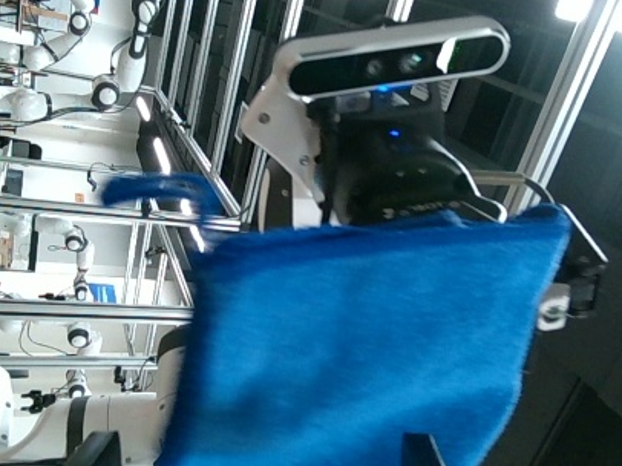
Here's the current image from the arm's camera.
How far are the point at column 524, row 238 and the point at column 373, row 408 from each other (cm)? Format: JSON
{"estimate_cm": 6.9}
How much deeper does the point at column 547, row 103 sit in the image than the point at column 86, row 459 (cm)? Format: JSON
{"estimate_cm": 83.2}
What's the z-distance of the point at column 373, row 408 from the camera (cm)? Format: JSON
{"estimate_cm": 17.5}
does the camera sit more than 40 centimeters from the point at column 336, row 106
Format: JSON
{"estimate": false}
i need the depth for the point at column 524, row 238
(Unit: cm) Format: JSON
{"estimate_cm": 18.1}
Tell me the distance between the camera and the point at column 293, row 380. (Unit: cm) Format: JSON
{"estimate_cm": 16.6}
